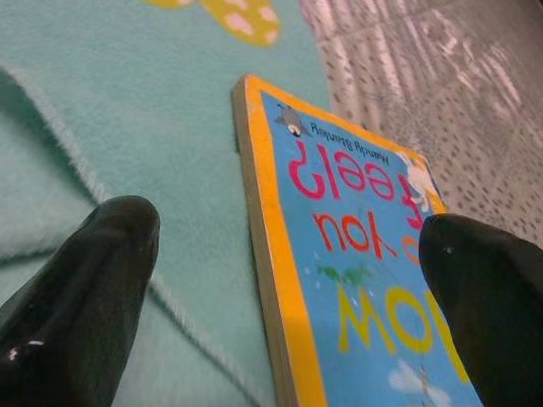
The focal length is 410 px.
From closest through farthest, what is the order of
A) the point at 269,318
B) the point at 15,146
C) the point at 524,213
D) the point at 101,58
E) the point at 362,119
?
the point at 15,146, the point at 269,318, the point at 101,58, the point at 362,119, the point at 524,213

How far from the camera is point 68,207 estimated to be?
4.89 inches

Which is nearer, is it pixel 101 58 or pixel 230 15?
pixel 101 58

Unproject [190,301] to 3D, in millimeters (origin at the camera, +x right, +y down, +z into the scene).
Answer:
(-27, 32, 135)

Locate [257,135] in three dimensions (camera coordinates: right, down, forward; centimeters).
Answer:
(-0.7, -3.2, 19.6)

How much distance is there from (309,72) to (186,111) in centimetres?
12.1

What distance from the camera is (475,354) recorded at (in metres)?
0.08

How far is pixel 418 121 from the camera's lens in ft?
1.13

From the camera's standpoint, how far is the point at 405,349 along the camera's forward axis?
174mm

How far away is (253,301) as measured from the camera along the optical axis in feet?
0.48

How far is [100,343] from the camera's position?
69mm

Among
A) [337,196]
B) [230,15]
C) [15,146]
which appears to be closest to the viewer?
[15,146]

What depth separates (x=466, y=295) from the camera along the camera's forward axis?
0.269ft

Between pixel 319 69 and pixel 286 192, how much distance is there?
13.7 cm

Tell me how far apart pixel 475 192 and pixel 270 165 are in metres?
0.22

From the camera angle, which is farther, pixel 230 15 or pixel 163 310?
pixel 230 15

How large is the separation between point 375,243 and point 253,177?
0.07m

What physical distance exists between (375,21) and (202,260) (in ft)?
1.18

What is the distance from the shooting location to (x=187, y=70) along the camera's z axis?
8.04 inches

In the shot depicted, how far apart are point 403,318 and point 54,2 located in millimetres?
211

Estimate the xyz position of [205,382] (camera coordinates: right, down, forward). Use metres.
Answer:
(-0.020, 0.055, 0.125)

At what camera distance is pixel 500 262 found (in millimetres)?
72

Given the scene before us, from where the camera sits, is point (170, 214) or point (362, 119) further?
point (362, 119)
